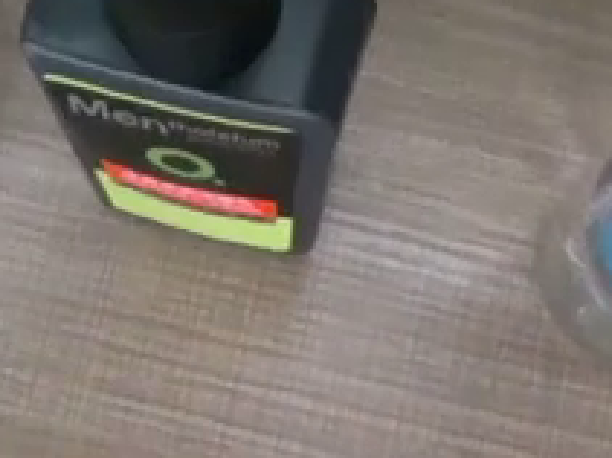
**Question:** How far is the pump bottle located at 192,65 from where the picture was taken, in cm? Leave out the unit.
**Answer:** 17.0

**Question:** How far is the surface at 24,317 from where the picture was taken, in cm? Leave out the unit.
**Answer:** 26.1

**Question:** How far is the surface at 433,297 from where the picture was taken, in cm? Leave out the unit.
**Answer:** 27.0

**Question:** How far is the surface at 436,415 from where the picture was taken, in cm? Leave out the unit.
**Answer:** 26.1

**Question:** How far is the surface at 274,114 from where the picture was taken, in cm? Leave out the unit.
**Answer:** 17.9

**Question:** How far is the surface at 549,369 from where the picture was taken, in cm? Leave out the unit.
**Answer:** 26.6

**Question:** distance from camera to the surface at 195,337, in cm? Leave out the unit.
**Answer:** 26.3

